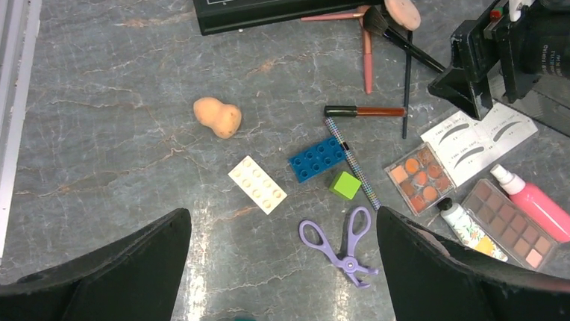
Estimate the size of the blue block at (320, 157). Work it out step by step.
Real size: about 6.3 cm
Endpoints: (294, 171), (340, 147)
Size in pixels = sqrt((340 - 294)^2 + (171 - 147)^2) = 52 px
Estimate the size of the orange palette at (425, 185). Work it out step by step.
Real size: about 6.9 cm
Endpoints: (406, 156), (436, 202)
Size in pixels = sqrt((436 - 406)^2 + (202 - 156)^2) = 55 px
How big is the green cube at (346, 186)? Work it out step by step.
Real size: about 2.9 cm
Endpoints: (334, 178), (356, 192)
Size in pixels = sqrt((356 - 334)^2 + (192 - 178)^2) = 26 px
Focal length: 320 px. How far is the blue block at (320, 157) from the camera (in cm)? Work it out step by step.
Distance from the camera = focal length * real size / size in pixels = 320 * 6.3 / 52 = 38.8 cm
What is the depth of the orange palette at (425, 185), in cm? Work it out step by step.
Distance from the camera = focal length * real size / size in pixels = 320 * 6.9 / 55 = 40.1 cm
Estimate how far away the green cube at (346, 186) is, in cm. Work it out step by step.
Distance from the camera = focal length * real size / size in pixels = 320 * 2.9 / 26 = 35.7 cm
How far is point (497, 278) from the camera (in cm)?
7.0
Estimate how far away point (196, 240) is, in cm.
36.4
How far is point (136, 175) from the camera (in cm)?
36.4
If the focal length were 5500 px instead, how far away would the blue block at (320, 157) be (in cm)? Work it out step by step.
Distance from the camera = focal length * real size / size in pixels = 5500 * 6.3 / 52 = 666.3 cm
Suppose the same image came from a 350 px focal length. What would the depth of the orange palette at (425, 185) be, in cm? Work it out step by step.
Distance from the camera = focal length * real size / size in pixels = 350 * 6.9 / 55 = 43.9 cm
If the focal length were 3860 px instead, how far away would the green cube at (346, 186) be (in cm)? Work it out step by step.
Distance from the camera = focal length * real size / size in pixels = 3860 * 2.9 / 26 = 430.5 cm
